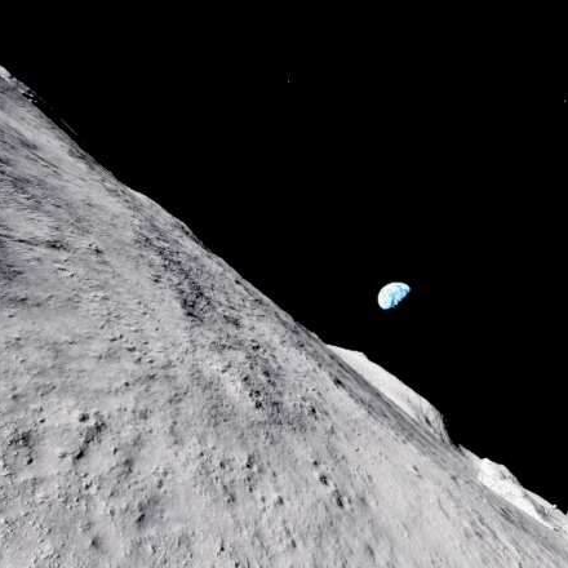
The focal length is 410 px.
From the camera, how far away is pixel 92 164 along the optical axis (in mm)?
81836

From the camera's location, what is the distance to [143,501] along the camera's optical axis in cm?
927

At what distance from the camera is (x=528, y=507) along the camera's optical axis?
54077 mm

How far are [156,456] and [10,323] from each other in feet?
18.9

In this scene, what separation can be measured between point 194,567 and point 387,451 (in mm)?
19608

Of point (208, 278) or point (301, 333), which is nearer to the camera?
point (208, 278)

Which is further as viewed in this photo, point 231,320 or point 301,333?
point 301,333

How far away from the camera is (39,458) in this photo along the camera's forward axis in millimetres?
8769

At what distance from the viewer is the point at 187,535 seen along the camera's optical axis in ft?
29.7

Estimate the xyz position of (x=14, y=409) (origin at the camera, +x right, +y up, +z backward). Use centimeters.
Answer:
(-591, -287, -965)

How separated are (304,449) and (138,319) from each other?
30.5 feet

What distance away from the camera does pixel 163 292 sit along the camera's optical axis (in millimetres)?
26078

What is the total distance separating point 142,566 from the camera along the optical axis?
776 centimetres

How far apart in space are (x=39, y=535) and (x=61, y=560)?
2.01 feet

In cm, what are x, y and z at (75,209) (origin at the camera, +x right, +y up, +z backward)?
(-1384, 476, -3017)

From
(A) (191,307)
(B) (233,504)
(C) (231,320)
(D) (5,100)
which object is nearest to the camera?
(B) (233,504)

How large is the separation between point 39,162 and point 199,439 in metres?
33.1

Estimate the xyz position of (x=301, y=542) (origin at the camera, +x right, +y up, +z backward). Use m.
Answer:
(0.51, -7.31, -11.00)

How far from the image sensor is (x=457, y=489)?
26614 millimetres

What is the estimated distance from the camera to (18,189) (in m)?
25.1

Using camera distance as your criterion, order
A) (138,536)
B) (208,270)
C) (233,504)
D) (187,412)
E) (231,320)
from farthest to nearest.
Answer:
1. (208,270)
2. (231,320)
3. (187,412)
4. (233,504)
5. (138,536)

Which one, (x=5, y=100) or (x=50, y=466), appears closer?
(x=50, y=466)

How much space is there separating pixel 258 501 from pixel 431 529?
10.0 metres
